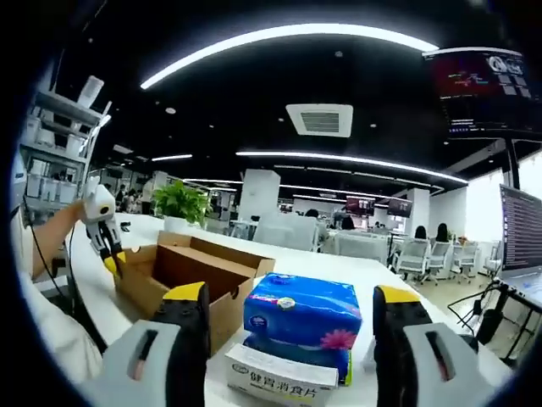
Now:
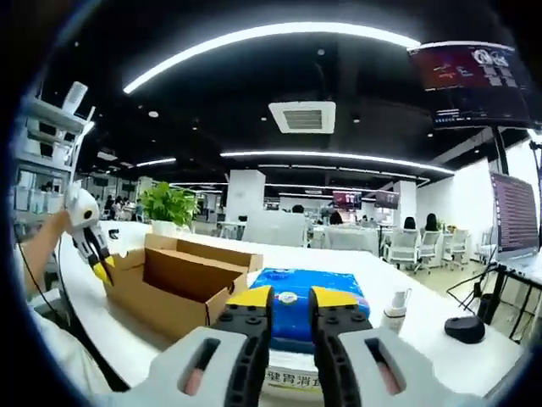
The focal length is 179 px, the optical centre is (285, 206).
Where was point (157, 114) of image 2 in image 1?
[174, 111]
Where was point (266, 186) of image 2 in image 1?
[281, 187]
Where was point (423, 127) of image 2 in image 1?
[437, 135]
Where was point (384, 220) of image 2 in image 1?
[396, 228]
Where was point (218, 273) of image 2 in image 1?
[225, 275]
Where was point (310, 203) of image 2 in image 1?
[323, 206]
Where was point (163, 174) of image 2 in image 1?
[178, 169]
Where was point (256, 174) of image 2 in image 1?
[271, 174]
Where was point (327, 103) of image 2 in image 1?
[344, 107]
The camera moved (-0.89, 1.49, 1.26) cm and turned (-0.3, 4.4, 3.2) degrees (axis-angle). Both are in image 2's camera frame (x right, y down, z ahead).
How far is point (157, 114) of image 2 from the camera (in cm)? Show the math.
Match in image 1: (174, 111)
Lens distortion: too large to triangulate
Estimated depth ≈ 243.8 cm
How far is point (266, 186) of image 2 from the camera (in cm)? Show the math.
Match in image 1: (281, 187)
Lens distortion: small
Without the rotation = (281, 187) rotated by (0.3, -4.4, -3.2) degrees = (266, 187)
Parallax in y = 187 - 186 = 1 px, too small to triangulate
Estimated depth ≈ 504.2 cm
